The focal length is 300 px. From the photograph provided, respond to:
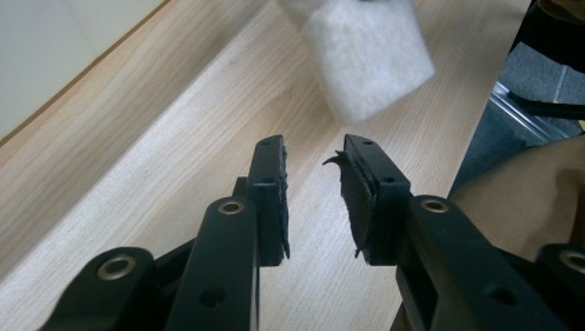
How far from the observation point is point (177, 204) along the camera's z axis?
153mm

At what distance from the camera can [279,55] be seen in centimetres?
19.2

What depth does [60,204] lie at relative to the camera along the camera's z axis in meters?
0.140

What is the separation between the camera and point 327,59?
127 millimetres

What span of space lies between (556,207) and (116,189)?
0.286 m

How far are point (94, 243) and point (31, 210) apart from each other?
32 millimetres

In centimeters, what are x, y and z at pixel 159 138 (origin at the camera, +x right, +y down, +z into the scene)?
(-7.1, -1.5, 16.0)

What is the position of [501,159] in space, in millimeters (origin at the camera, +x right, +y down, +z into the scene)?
(194, -6, 277)

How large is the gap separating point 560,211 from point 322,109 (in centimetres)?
18.7

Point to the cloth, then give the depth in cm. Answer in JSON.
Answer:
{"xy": [370, 55], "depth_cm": 12.7}

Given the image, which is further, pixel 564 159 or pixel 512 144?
pixel 512 144

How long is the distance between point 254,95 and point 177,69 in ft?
0.152

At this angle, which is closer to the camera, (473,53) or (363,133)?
(363,133)

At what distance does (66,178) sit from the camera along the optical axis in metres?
0.144

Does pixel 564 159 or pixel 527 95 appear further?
pixel 527 95

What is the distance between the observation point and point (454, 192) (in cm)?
25.2

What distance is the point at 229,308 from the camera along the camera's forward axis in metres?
0.047

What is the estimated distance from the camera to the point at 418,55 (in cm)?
13.2
